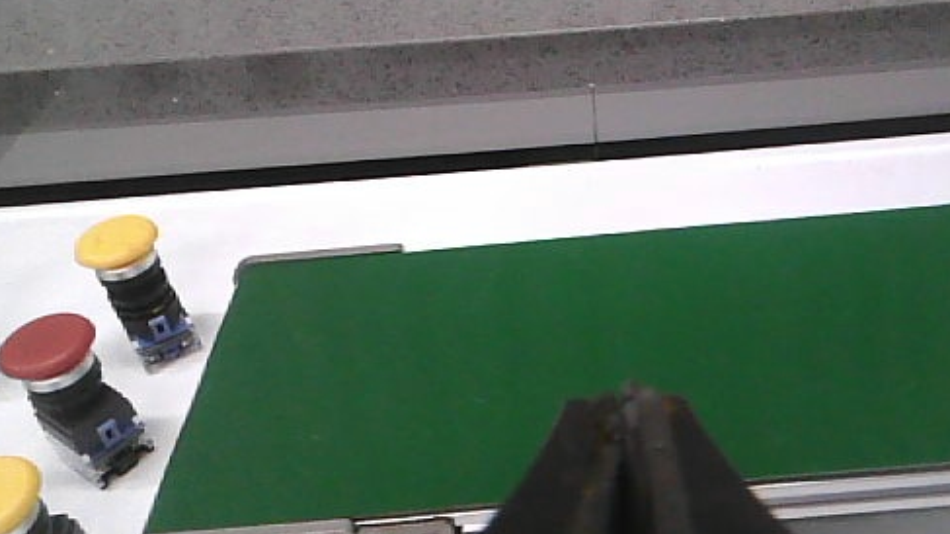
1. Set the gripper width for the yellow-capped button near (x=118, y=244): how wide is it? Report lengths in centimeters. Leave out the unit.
3.6
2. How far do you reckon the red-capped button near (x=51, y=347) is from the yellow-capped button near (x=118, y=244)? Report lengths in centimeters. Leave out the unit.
7.1
